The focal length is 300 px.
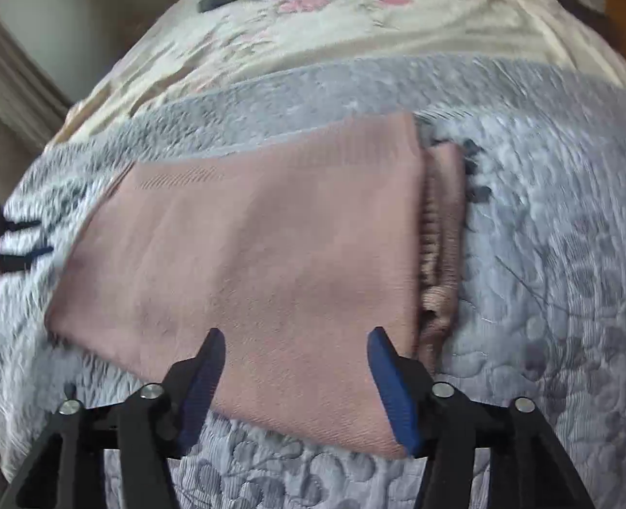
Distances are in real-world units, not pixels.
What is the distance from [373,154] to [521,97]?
0.200m

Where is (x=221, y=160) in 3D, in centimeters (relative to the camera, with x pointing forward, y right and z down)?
(32.5, -10.6, -11.0)

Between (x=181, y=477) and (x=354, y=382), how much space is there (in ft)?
0.495

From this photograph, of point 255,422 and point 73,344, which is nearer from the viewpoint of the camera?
point 255,422

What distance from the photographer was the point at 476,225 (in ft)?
0.629

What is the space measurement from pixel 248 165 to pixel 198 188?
59 millimetres

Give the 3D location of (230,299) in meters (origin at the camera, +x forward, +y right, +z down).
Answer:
(0.222, -0.063, 0.035)

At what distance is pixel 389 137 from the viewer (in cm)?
24.2

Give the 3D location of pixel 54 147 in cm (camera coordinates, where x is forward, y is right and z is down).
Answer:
(56.7, -73.1, -31.0)

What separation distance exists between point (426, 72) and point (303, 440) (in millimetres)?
391

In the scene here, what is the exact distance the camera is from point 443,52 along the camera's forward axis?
0.310 metres

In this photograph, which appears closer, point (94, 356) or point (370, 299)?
point (370, 299)

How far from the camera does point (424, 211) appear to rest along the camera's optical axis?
19.0 centimetres

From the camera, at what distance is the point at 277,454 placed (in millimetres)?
156

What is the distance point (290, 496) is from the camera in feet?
0.453

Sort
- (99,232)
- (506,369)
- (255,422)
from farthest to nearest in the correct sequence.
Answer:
(99,232), (255,422), (506,369)

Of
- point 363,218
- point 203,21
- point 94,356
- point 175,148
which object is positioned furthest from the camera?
point 203,21

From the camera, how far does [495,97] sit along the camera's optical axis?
9.44 inches

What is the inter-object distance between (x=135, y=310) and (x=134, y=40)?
1.935 metres

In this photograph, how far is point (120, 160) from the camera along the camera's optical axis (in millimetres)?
433

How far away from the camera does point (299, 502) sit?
0.135m

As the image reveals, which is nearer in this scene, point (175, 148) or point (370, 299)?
point (370, 299)

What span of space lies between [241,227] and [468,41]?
0.412 m
